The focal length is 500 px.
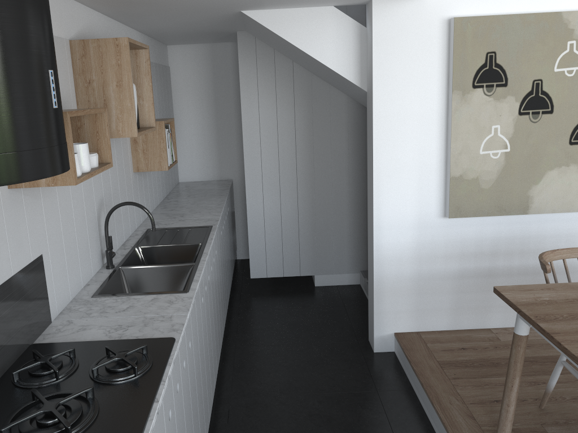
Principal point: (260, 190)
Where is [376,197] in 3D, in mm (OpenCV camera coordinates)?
(747, 50, 3195)

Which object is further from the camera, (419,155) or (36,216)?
(419,155)

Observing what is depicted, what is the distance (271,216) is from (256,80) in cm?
120

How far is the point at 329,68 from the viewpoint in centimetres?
323

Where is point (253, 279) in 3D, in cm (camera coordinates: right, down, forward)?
(-7, 87, 485)

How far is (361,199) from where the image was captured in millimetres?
4432

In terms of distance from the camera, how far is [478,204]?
3144mm

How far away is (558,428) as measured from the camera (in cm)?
237

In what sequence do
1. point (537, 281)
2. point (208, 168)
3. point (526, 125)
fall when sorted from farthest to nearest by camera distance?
point (208, 168) → point (537, 281) → point (526, 125)

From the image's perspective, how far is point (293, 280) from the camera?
476 centimetres

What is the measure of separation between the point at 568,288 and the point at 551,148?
1.24 metres

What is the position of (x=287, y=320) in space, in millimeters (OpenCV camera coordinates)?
(219, 1035, 3943)

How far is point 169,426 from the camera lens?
5.28 feet

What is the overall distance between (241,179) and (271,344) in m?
2.11

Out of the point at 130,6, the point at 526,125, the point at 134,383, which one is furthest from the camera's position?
the point at 526,125

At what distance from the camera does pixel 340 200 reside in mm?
4434

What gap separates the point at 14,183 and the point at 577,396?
9.46 feet

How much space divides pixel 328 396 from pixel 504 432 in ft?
3.26

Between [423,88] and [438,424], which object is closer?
[438,424]

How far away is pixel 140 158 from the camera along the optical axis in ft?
11.3

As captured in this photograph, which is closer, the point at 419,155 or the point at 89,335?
the point at 89,335

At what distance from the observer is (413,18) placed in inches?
117

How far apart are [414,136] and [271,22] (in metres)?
1.15
